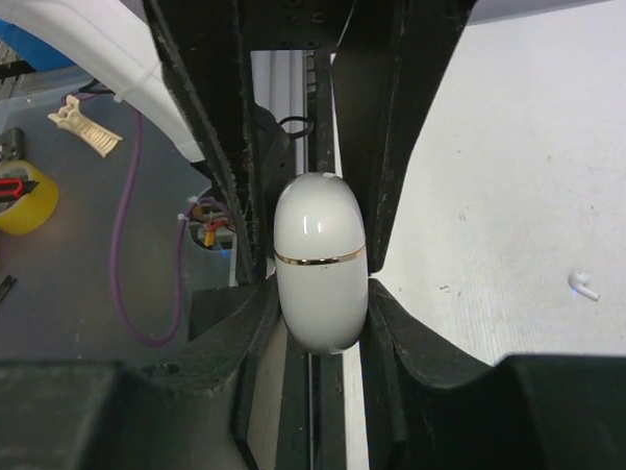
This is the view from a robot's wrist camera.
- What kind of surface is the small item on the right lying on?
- A flat white surface
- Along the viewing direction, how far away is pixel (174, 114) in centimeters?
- 39.0 centimeters
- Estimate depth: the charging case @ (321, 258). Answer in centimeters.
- 10.3 centimeters
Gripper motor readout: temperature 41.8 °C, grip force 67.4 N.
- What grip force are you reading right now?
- My grip force reads 67.4 N.
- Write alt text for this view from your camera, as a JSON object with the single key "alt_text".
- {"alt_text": "A black gripper holds a glossy white rounded case above a work area, with a purple cable to the left and a small white earbud to the right."}
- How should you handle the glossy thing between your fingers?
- Hold it gently but securely, because its smooth, rounded shell could slip or get scratched.
